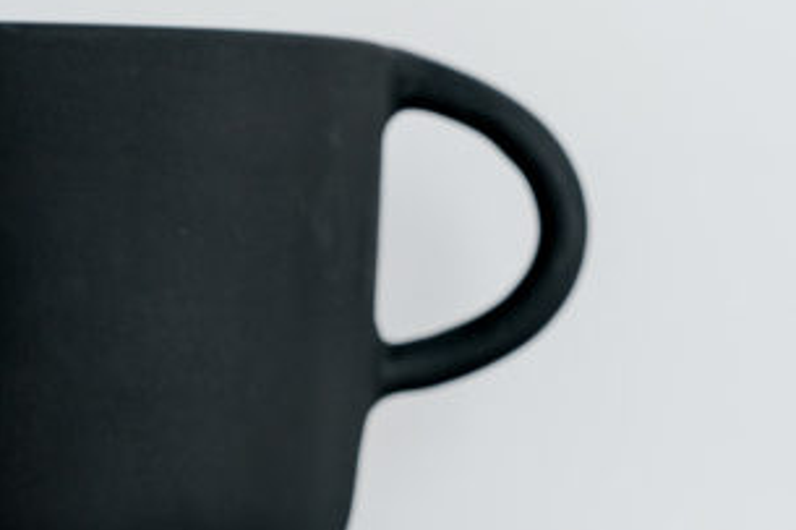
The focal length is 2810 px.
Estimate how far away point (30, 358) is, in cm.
75.1
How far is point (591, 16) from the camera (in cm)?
97.4
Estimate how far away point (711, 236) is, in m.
0.981
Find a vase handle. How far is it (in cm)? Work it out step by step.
Pixel: (551, 220)
Opposite edges: (489, 364), (494, 90)
Size in pixels = sqrt((494 - 489)^2 + (364 - 90)^2) = 274 px
Real size ≈ 8.2 cm
Depth = focal length * real size / size in pixels = 2810 * 8.2 / 274 = 84.1 cm
